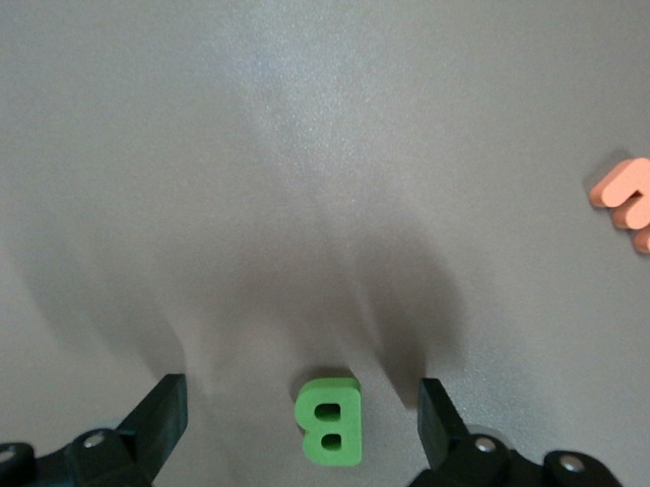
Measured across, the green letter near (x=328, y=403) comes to 0.023 m.
